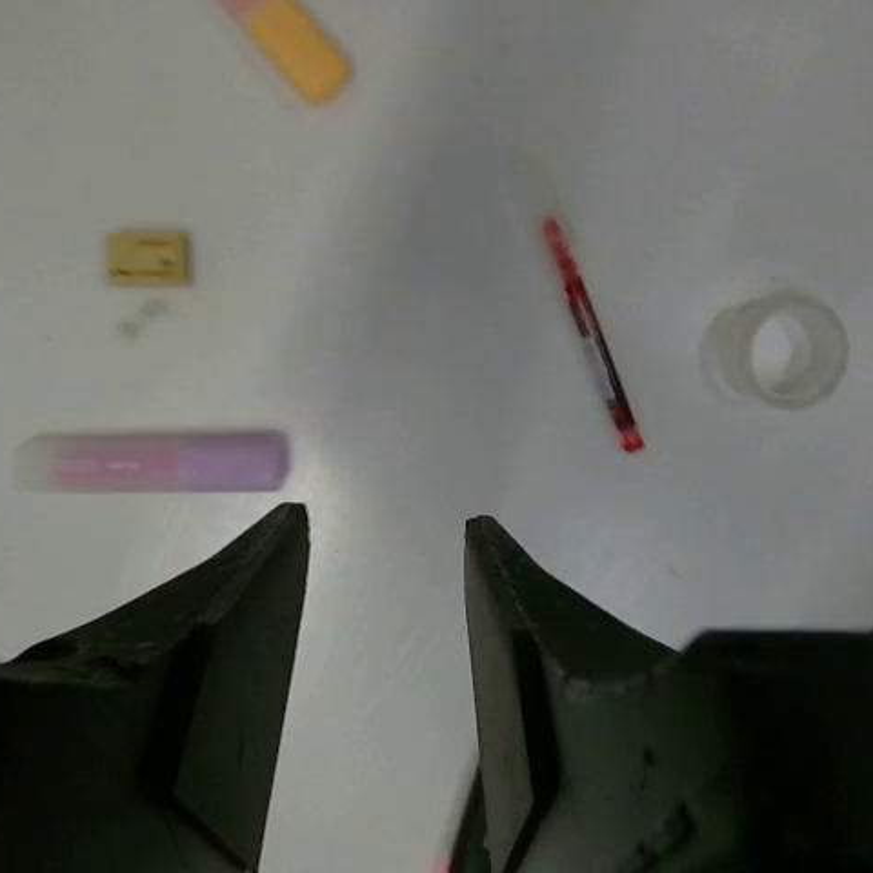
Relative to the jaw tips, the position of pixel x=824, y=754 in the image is lower.
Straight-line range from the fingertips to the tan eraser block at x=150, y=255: 8.3 in.
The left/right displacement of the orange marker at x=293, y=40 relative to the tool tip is 1.8 in to the left.
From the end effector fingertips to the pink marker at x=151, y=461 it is 8.3 in.
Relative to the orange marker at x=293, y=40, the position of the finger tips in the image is lower.
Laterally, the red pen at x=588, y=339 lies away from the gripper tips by 3.4 in to the right.
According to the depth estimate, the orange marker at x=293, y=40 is 11.5 in from the camera.
